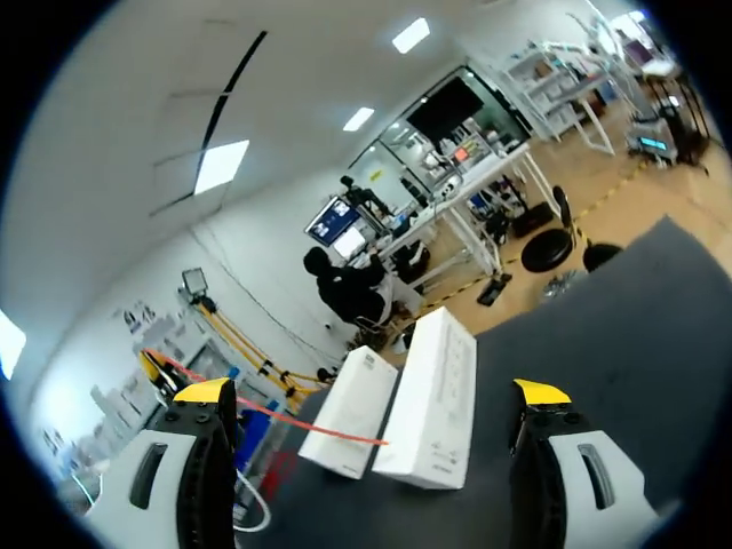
- 2.8 feet: is the spot at [501, 339] farther than that from the camera?
= Nope
- 9 feet: is the spot at [486, 303] farther than that from the camera?
= Nope
- 0.74 feet: is the spot at [459, 372] farther than that from the camera?
= Yep
- 20 feet: is the spot at [273, 137] farther than that from the camera?
= Nope
- 20 feet: is the spot at [461, 133] farther than that from the camera?
= Nope
- 1.6 feet: is the spot at [547, 374] farther than that from the camera?
= Nope
